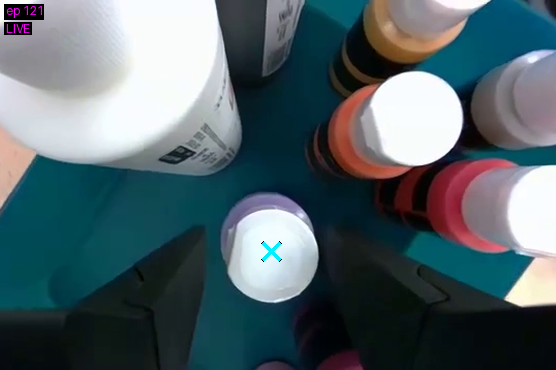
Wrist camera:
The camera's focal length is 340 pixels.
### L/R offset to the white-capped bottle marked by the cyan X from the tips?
left: 0.2 cm

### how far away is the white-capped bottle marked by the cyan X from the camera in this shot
about 9.5 cm

